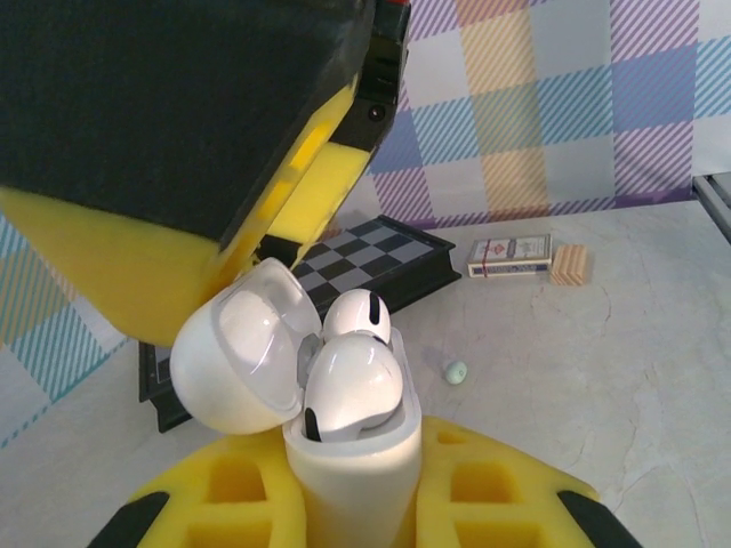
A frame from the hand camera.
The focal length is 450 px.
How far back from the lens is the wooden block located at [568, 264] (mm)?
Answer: 463 millimeters
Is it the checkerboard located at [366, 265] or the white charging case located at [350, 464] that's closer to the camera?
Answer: The white charging case
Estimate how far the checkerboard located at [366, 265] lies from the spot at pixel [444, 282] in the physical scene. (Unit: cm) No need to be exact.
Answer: 9 centimeters
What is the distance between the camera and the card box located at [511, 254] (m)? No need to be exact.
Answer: 0.50 meters
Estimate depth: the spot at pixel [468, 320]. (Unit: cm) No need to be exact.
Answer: 45 centimeters
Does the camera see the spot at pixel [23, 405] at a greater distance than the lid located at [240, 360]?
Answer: Yes
